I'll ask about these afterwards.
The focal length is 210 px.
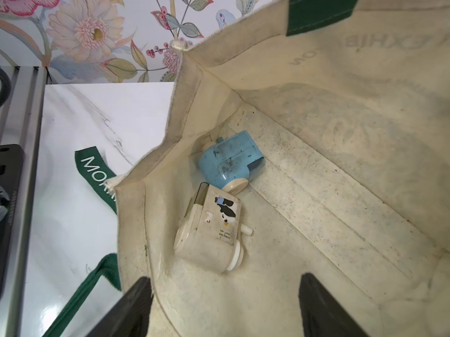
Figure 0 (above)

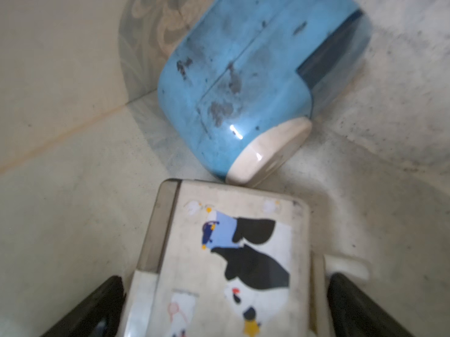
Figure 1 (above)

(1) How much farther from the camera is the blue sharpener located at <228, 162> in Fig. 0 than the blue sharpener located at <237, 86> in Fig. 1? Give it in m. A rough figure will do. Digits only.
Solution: 0.21
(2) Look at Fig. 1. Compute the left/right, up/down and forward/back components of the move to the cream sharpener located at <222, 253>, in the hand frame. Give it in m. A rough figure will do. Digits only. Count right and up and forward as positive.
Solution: (0.00, 0.03, -0.01)
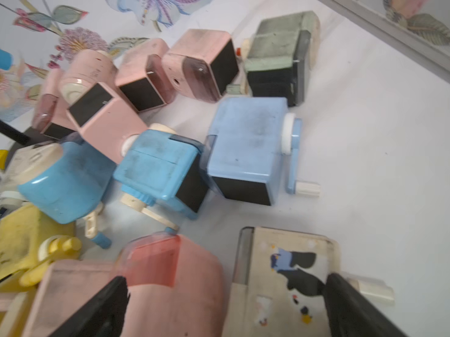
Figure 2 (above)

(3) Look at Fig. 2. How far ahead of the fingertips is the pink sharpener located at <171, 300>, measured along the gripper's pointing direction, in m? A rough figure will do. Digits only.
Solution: 0.01
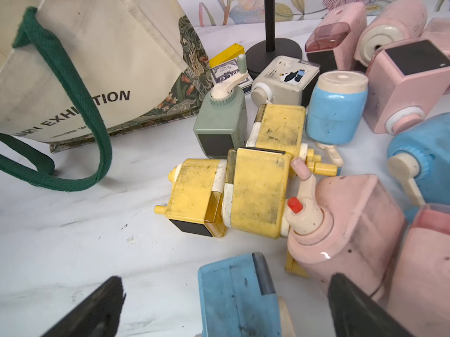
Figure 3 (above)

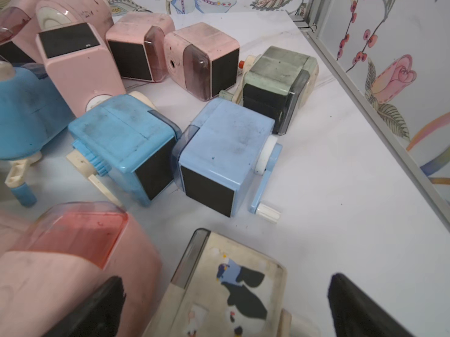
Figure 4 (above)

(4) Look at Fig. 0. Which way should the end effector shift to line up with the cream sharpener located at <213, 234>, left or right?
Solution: left
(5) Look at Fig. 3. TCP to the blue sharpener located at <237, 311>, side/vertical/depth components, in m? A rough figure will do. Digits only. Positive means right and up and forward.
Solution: (0.01, -0.06, 0.03)
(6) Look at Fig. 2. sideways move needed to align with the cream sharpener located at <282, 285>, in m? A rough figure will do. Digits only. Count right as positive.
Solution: 0.03
